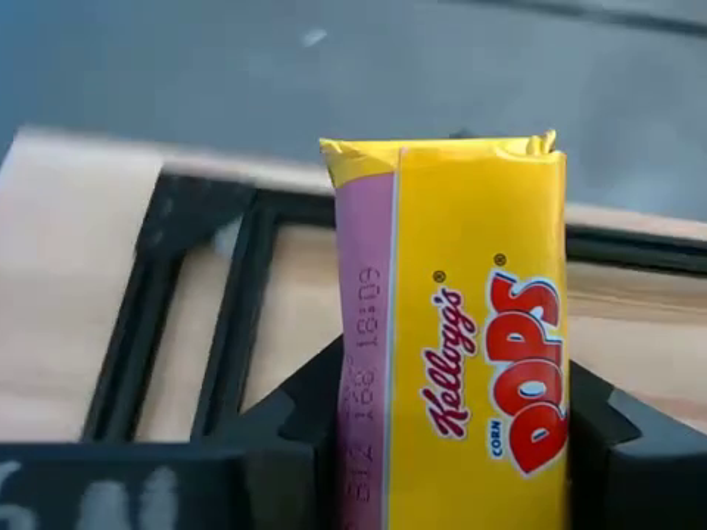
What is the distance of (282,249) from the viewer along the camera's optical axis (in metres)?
0.314

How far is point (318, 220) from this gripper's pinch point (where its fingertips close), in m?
0.215

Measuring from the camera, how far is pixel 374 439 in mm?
68

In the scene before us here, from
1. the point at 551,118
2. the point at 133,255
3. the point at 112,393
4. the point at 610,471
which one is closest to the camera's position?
the point at 610,471

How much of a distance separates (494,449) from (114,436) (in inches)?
9.91

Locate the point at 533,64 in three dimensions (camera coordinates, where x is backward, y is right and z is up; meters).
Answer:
(-1.486, 0.579, 0.646)

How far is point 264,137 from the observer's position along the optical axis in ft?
4.488

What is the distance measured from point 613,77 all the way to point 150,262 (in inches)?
64.70

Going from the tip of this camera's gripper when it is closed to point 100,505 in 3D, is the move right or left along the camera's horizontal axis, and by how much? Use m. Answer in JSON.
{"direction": "left", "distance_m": 0.038}

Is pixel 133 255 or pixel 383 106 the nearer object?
pixel 133 255

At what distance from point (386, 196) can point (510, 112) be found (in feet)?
4.886

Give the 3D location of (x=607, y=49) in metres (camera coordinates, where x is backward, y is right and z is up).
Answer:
(-1.518, 0.845, 0.719)

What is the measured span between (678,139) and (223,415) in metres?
1.632

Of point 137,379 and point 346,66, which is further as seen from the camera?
point 346,66

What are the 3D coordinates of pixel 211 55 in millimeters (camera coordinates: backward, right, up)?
(-1476, -425, 632)

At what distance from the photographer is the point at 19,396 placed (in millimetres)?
280

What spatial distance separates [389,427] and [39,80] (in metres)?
1.737

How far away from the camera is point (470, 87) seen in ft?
4.739

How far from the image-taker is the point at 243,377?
281mm

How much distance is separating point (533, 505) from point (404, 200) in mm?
47

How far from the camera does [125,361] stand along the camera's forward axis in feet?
0.897

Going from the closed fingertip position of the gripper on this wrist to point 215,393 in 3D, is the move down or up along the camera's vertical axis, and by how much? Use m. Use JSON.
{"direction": "down", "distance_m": 0.052}

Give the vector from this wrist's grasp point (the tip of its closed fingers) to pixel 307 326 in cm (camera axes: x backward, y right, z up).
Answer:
(-18.8, -4.7, -1.7)

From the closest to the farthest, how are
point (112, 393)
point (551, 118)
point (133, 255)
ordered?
point (112, 393) → point (133, 255) → point (551, 118)

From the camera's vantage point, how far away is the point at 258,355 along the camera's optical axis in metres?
0.290

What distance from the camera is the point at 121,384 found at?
269 mm

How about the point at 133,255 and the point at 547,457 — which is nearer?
the point at 547,457
